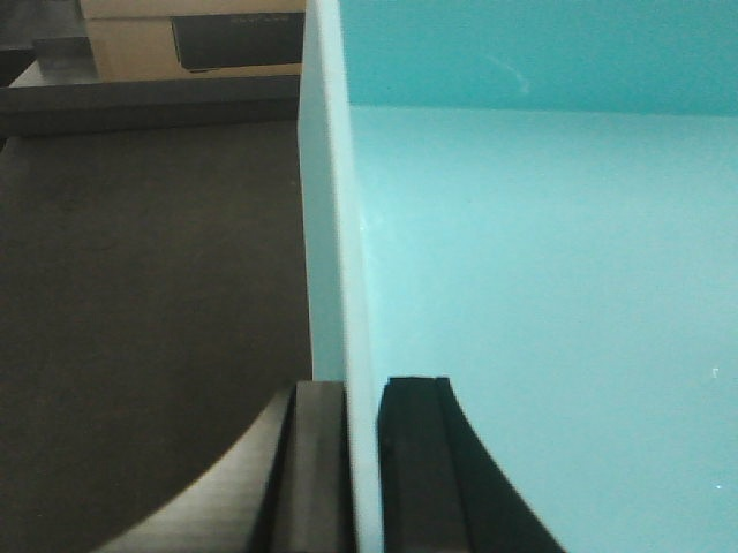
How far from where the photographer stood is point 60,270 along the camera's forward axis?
68.2 cm

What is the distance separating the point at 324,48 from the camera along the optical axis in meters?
0.141

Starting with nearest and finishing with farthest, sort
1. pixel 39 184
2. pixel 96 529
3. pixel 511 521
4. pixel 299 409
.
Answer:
pixel 511 521 → pixel 299 409 → pixel 96 529 → pixel 39 184

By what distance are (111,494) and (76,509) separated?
28mm

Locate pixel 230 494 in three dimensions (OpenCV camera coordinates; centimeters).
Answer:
(-1.8, 3.4, 8.0)

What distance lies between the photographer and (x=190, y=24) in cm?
91.9

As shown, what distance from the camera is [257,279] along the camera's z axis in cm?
68.9

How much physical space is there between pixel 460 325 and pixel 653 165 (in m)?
0.116

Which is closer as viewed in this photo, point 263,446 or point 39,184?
point 263,446

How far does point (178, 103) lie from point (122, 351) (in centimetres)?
44.2

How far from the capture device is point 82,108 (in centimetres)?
86.5

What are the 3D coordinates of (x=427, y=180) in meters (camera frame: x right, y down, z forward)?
(0.030, -0.030, 0.236)

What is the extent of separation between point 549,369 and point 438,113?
4.58 inches

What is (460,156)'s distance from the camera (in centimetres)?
24.1

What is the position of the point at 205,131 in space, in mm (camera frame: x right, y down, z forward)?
(-238, -191, 907)

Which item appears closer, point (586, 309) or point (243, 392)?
point (586, 309)

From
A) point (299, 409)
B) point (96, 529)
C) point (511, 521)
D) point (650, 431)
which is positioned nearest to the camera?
point (511, 521)

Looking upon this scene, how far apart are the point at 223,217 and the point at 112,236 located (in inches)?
5.50

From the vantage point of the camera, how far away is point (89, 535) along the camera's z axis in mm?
464

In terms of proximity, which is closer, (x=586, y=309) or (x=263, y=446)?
(x=263, y=446)

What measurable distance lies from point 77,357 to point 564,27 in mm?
554

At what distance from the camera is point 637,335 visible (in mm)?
228

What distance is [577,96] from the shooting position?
0.821 ft
